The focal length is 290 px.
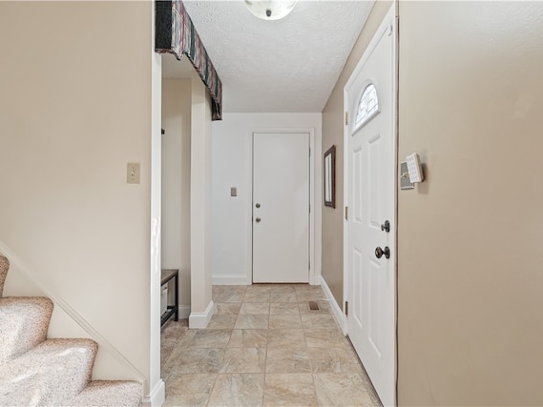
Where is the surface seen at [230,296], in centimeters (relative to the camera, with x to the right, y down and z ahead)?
(-47, 108, 332)

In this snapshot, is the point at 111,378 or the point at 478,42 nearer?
the point at 478,42

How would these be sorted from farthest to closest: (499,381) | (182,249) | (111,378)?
(182,249) > (111,378) > (499,381)

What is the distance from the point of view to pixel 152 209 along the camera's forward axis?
1.48m

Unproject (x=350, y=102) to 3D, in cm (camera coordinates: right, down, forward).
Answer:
(62, -78, 221)

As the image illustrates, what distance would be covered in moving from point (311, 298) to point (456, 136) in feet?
8.82

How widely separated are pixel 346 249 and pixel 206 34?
1907 millimetres

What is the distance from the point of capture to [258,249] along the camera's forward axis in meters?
3.84

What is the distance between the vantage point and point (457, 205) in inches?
35.1

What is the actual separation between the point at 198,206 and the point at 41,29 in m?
1.46

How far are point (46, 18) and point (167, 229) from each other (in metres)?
1.69

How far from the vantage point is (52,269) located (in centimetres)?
150

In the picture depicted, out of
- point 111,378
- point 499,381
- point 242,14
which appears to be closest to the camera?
point 499,381

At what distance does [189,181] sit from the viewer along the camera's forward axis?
2.66 m

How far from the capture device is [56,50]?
1.49 m

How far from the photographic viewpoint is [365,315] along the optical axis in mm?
1803

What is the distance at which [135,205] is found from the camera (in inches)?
58.3

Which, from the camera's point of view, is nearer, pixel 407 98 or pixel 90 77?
pixel 407 98

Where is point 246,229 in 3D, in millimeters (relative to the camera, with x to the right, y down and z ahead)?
(-325, 341, 3802)

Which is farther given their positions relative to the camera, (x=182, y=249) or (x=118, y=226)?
(x=182, y=249)

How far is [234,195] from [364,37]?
2.43m

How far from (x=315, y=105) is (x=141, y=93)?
241cm

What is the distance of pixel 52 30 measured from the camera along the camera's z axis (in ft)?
4.90
